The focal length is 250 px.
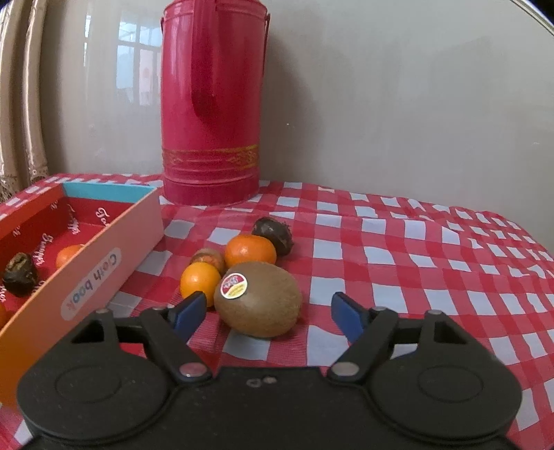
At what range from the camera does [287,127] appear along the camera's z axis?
420 mm

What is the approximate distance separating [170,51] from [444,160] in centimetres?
48.7

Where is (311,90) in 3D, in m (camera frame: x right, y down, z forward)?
(0.071, -0.242, 0.383)

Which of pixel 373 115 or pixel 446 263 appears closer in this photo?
pixel 446 263

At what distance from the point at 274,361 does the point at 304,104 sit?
0.393 metres

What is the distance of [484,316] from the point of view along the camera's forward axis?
174mm

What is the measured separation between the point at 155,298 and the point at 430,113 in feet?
1.625

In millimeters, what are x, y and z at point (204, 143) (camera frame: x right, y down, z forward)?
(-80, -114, 299)

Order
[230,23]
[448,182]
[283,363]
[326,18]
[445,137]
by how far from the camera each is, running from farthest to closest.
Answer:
[448,182], [445,137], [326,18], [230,23], [283,363]

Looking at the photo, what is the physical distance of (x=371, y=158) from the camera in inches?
16.54

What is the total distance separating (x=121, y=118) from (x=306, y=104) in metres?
0.389

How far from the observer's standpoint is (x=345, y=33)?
322 mm

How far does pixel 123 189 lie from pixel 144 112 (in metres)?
0.292

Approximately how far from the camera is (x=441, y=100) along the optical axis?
341mm

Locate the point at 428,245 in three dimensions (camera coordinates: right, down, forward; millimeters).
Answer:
(196, 14, 276)

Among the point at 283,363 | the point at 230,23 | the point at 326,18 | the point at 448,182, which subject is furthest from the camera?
the point at 448,182

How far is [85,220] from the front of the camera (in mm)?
276

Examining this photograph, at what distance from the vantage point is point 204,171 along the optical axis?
1.041 feet

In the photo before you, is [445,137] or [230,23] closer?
[230,23]

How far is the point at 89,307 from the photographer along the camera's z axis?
0.151m

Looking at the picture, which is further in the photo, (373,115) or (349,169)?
(349,169)

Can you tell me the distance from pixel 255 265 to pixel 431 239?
24.3cm

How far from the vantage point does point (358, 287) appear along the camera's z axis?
0.709ft
